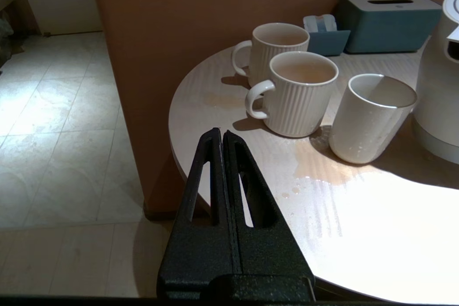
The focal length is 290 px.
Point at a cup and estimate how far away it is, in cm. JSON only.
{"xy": [370, 130], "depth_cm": 34.8}
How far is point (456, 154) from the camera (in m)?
0.329
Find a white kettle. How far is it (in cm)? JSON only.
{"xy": [444, 124], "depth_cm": 32.1}
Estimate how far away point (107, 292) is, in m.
1.025
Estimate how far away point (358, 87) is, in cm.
37.6
